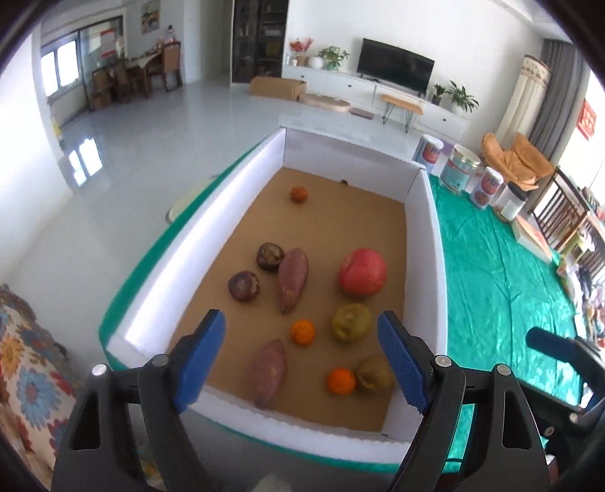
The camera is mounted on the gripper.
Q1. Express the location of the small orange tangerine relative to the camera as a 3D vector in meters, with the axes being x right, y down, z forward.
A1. (0.004, 0.094, 0.259)

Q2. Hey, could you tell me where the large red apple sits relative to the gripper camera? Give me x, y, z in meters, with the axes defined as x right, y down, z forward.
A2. (0.078, 0.026, 0.284)

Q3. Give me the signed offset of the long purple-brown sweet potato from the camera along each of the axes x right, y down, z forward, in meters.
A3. (-0.009, 0.035, 0.291)

